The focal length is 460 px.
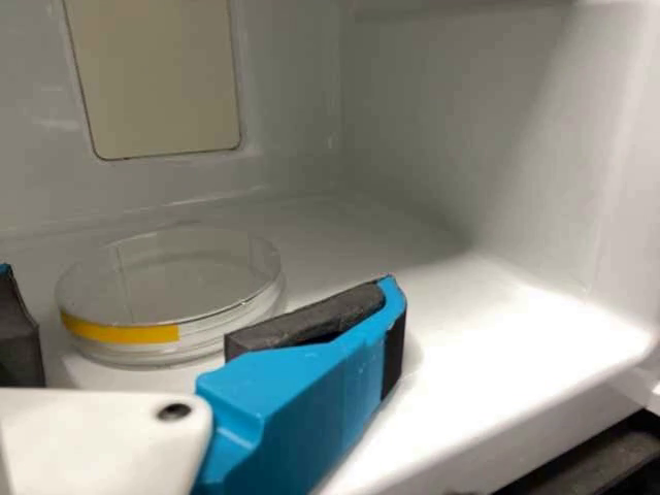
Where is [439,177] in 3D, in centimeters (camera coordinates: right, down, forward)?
(6.6, -3.7, 27.0)

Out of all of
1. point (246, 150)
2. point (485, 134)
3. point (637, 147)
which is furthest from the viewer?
point (246, 150)

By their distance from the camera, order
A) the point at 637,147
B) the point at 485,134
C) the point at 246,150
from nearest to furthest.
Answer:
the point at 637,147
the point at 485,134
the point at 246,150

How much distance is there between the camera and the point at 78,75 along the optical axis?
25.8 cm

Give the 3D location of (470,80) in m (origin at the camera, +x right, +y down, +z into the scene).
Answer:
(0.073, -0.081, 0.235)

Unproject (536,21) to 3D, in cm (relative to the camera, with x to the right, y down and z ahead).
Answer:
(8.7, -9.2, 19.4)

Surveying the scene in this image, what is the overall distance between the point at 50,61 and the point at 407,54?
0.198 m

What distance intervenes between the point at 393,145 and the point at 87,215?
0.196 m

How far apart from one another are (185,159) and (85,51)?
0.079 metres

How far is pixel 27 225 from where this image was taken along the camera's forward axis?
0.889 ft

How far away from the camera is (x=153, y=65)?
0.271 meters

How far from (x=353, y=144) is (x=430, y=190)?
0.298ft

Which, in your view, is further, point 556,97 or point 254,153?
point 254,153

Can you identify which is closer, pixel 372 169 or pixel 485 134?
pixel 485 134

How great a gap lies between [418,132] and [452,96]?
0.036 meters

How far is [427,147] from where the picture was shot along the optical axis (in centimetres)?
27.7

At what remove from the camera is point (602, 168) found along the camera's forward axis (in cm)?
18.2

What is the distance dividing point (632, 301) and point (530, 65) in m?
0.106

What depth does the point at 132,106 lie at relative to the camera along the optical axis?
27.5 centimetres

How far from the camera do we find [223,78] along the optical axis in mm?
291

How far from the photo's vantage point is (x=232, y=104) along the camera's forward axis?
0.984ft

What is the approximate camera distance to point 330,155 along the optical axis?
34.0 centimetres

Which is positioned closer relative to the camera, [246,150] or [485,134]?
[485,134]
